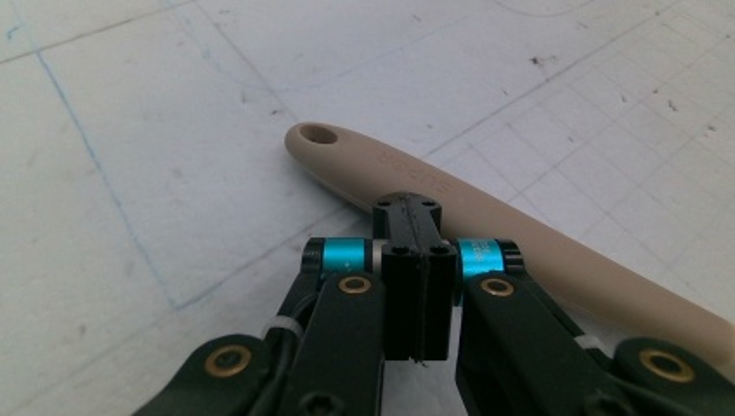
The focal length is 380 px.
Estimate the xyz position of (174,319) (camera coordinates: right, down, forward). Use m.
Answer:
(-0.052, 0.030, 0.101)

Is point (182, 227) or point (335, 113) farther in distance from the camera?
point (335, 113)

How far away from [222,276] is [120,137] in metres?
0.065

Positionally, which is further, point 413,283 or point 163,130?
point 163,130

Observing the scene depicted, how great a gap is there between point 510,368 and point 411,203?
0.047m

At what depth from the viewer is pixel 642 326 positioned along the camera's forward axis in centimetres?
8.7

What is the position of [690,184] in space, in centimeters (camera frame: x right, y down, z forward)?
(11.9, -0.9, 13.8)

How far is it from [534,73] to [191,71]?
0.465 ft

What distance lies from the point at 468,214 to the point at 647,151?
0.321 ft

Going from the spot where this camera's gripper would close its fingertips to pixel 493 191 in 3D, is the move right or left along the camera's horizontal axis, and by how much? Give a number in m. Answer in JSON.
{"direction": "right", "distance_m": 0.034}

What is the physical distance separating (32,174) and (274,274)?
0.087 m

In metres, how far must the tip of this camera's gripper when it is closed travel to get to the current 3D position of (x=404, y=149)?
0.036

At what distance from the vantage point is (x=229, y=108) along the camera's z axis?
139 millimetres

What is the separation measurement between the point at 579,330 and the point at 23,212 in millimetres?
150

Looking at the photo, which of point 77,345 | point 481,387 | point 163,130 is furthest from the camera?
point 163,130

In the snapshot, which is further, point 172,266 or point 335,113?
point 335,113

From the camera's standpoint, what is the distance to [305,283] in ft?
0.257

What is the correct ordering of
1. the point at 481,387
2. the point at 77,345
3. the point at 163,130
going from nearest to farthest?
the point at 481,387 → the point at 77,345 → the point at 163,130

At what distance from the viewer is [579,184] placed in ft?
0.439

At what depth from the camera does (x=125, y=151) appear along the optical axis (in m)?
0.126

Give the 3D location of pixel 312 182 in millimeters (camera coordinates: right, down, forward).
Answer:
(-18, -8, 125)

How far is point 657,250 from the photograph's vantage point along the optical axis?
0.403 ft

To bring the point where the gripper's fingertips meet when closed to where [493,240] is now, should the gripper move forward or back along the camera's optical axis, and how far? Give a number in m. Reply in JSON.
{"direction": "back", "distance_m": 0.030}

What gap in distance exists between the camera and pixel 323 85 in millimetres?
148

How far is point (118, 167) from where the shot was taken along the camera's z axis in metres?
0.123

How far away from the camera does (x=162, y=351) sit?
0.097 meters

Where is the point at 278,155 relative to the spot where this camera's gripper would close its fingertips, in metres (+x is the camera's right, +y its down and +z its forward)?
(-0.041, -0.026, 0.017)
